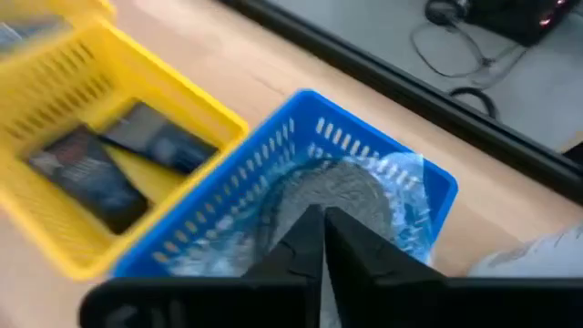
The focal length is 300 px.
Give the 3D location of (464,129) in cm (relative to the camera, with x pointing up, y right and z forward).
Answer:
(3.5, 16.4, 28.1)

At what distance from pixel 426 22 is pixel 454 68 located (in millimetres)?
461

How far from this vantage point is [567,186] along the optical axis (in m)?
0.249

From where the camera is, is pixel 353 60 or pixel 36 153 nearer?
pixel 36 153

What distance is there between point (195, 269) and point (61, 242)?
7.0 cm

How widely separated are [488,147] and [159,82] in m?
0.294

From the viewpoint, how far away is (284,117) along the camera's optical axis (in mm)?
203

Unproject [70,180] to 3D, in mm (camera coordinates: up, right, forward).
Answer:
(-10, -155, 204)

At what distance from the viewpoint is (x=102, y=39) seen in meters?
0.241

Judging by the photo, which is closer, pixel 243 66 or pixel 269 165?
pixel 269 165

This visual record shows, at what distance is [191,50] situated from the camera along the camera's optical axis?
33.5 cm

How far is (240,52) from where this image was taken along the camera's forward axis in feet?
1.111

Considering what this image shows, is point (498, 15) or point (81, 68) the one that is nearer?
point (81, 68)

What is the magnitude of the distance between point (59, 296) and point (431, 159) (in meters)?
0.297

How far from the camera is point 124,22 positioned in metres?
0.360

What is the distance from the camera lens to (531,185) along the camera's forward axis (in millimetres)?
255

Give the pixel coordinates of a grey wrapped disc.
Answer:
(337, 186)

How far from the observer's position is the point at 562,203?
24.5 centimetres
